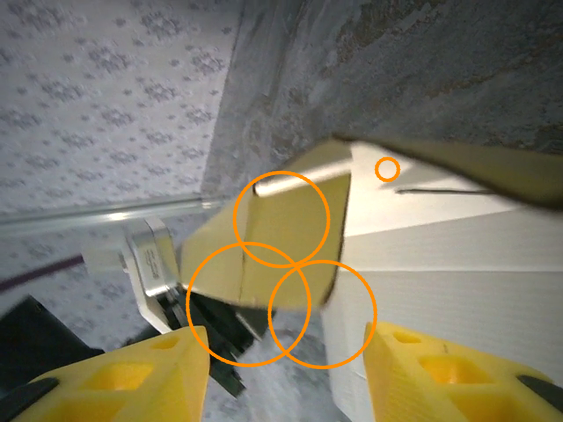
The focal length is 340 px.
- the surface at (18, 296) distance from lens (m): 0.681
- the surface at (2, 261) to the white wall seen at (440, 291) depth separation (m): 0.495
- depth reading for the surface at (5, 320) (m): 0.200
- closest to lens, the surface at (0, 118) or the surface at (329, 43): surface at (329, 43)
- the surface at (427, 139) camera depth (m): 0.194
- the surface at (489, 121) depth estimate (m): 0.160
